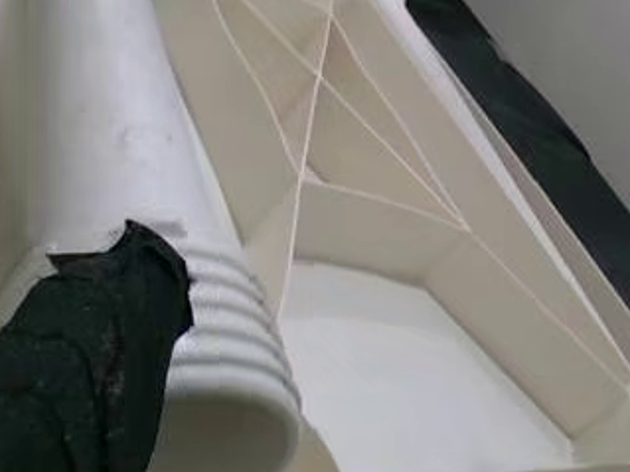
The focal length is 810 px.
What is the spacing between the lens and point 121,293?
85mm

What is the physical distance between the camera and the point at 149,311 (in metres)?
0.093

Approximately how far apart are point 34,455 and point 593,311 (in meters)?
0.332

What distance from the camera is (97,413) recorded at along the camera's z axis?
0.252ft

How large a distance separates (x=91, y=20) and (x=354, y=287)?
16.3cm

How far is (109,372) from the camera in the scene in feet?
0.259

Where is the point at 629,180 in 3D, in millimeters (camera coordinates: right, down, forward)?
(324, -56, 804)

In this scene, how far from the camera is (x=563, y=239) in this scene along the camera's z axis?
1.301 ft

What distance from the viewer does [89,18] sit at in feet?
0.660

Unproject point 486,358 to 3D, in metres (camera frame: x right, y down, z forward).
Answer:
(0.077, 0.054, 0.358)

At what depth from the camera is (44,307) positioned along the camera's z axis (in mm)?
83

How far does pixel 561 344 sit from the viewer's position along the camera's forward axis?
0.350 meters

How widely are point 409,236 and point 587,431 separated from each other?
0.371 feet

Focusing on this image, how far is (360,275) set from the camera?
1.103 ft

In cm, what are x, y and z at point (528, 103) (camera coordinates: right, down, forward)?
(21.9, -13.6, 80.4)
